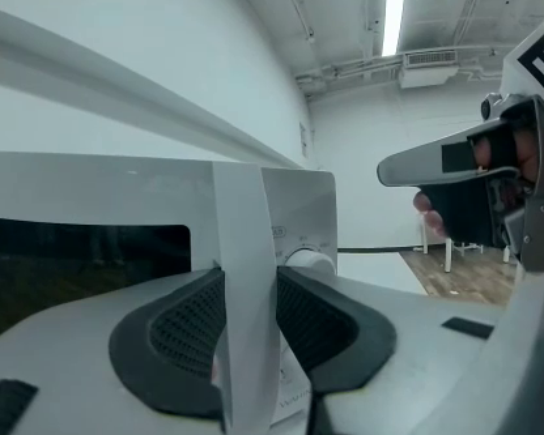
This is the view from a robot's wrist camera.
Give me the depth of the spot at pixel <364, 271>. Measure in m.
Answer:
0.61 metres
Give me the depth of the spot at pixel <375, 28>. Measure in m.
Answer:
1.77 metres
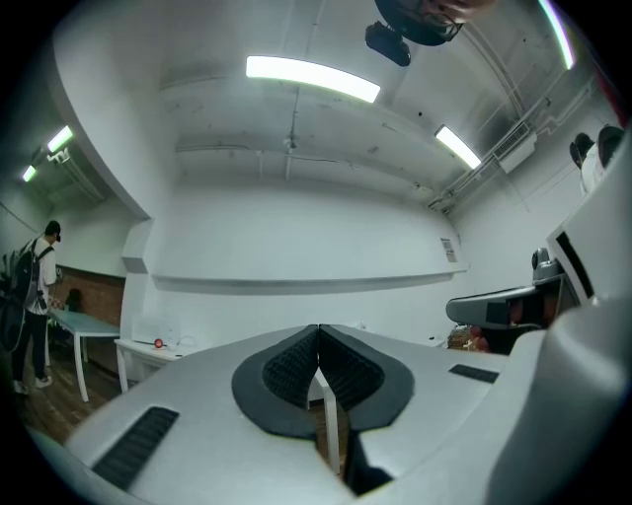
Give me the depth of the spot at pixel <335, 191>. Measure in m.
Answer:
2.28 metres
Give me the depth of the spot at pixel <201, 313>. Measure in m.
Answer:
1.32 metres
